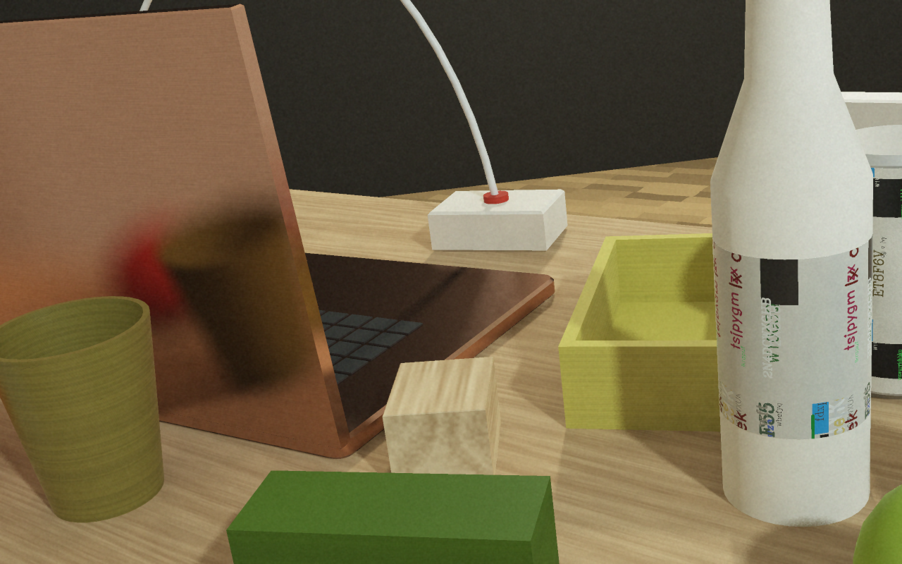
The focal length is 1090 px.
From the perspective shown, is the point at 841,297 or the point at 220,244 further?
the point at 220,244

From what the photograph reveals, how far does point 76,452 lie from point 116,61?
178 mm

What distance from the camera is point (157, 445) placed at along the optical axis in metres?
0.527

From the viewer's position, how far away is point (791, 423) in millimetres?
425

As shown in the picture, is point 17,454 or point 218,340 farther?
point 17,454

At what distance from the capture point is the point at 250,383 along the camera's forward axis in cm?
54.7

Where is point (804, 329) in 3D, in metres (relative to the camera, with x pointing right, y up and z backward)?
(0.133, -0.018, -0.410)

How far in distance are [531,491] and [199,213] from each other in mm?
218

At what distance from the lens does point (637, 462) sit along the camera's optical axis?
19.80 inches

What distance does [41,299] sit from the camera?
2.006 ft

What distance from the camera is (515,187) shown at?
11.389 feet

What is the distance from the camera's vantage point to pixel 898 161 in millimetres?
486

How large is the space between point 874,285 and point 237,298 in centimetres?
30.1

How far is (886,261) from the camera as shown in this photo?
0.502m

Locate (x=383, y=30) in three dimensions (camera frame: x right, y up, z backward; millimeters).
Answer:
(-209, 779, -3375)

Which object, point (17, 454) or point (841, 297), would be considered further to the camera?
point (17, 454)

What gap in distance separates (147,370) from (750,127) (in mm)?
292
